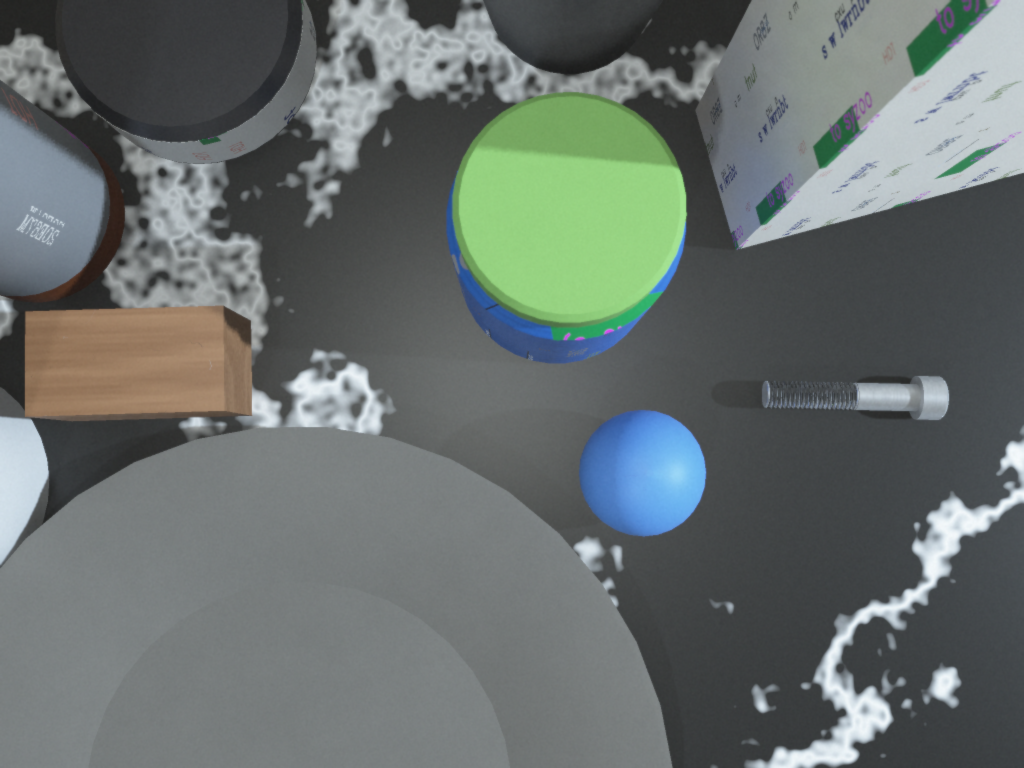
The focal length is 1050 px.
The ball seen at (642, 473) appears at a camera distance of 33.8 cm.
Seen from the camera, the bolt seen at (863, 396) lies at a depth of 37.0 cm.
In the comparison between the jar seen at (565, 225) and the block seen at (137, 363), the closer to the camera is the jar.
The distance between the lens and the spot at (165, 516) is 36.7 cm.
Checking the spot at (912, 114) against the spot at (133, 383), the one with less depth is the spot at (912, 114).
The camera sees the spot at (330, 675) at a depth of 37.2 cm.
